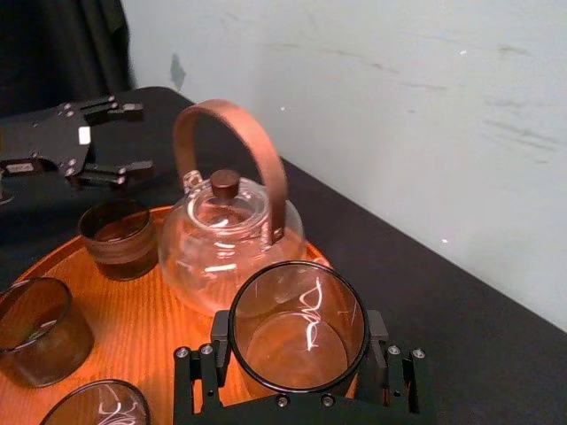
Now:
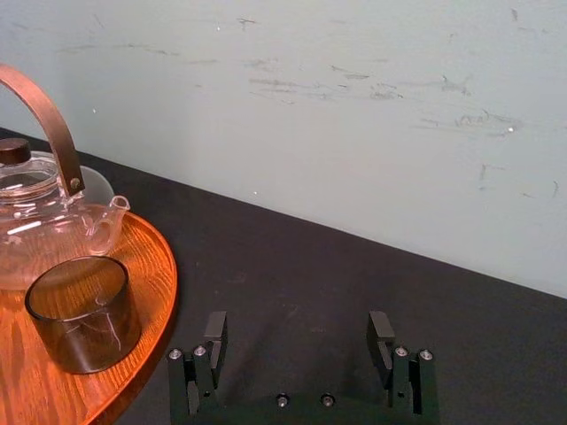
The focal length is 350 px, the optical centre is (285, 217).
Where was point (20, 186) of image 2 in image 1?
[226, 223]
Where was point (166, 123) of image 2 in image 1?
[359, 141]
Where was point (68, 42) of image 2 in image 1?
[274, 39]
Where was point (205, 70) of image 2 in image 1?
[427, 97]
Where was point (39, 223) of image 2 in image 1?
[235, 266]
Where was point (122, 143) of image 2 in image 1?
[303, 147]
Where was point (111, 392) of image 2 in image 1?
out of view
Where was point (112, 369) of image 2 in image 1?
out of view
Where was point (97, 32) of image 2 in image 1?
[308, 33]
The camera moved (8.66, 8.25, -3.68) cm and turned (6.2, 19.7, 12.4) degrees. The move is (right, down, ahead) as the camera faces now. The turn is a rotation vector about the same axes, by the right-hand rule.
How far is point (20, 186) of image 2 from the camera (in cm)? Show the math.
Same point in image 1: (226, 223)
Lens distortion: small
Corrected for the turn = (226, 223) rotated by (-6.2, -19.7, -12.4) degrees = (96, 293)
Shift in y = 293 - 186 = 107 px
Pixels from centre = 293 - 217 = 76 px
Depth = (focal length * move down - pixels from centre * move ahead) / shift = (350 * 8.25 - 76 * (-3.68)) / 107 = (2887.5 - (-279.68)) / 107 = 3167.18 / 107 = 29.6 cm
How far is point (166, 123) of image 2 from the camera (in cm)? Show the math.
Same point in image 1: (359, 141)
Lens distortion: small
Corrected for the turn = (359, 141) rotated by (-6.2, -19.7, -12.4) degrees = (224, 179)
Shift in x = 224 - 166 = 58 px
Pixels from centre = 224 - 285 = -61 px
Depth = (focal length * move right - pixels from centre * move ahead) / shift = (350 * 8.66 - (-61) * (-3.68)) / 58 = (3031 - 224.48) / 58 = 2806.52 / 58 = 48.4 cm
